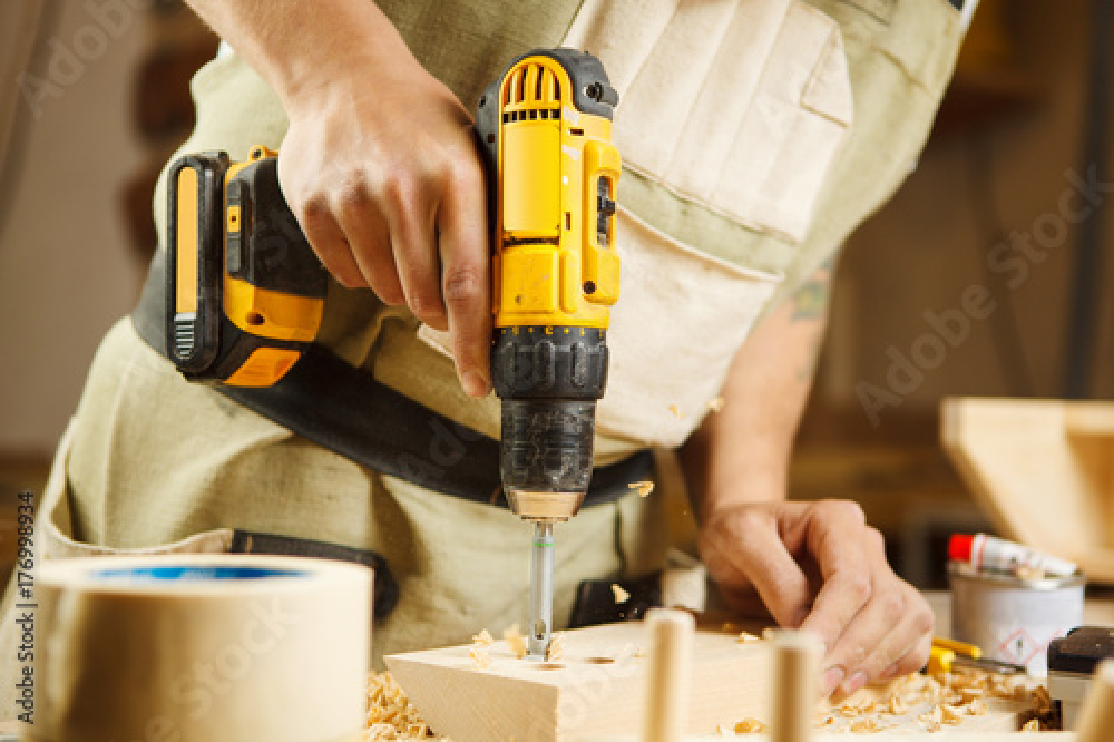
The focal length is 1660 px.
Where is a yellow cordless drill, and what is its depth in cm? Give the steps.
Pixel: (531, 281)
Endpoints: (170, 255), (616, 299)
Span in the image = √((616 − 170)² + (299 − 255)²) = 448 px
Actual span ≈ 18.0 cm
Distance from the camera = focal length × actual span / span in the image = 1660 × 18.0 / 448 = 66.7 cm
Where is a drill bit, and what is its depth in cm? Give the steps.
Pixel: (540, 591)
Endpoints: (538, 660), (544, 520)
Span in the image = √((544 − 538)² + (660 − 520)²) = 140 px
Actual span ≈ 5.8 cm
Distance from the camera = focal length × actual span / span in the image = 1660 × 5.8 / 140 = 68.8 cm
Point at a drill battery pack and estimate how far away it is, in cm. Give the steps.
Pixel: (237, 272)
Endpoints: (221, 152), (252, 386)
Span in the image = √((252 − 221)² + (386 − 152)²) = 236 px
Actual span ≈ 10.6 cm
Distance from the camera = focal length × actual span / span in the image = 1660 × 10.6 / 236 = 74.6 cm
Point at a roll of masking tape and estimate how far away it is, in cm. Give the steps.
Pixel: (201, 649)
Endpoints: (36, 658), (366, 645)
Span in the image = √((366 − 36)² + (658 − 645)²) = 330 px
Actual span ≈ 9.9 cm
Distance from the camera = focal length × actual span / span in the image = 1660 × 9.9 / 330 = 49.8 cm
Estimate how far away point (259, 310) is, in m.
0.738
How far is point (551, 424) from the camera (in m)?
0.666
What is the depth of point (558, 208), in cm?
65.7
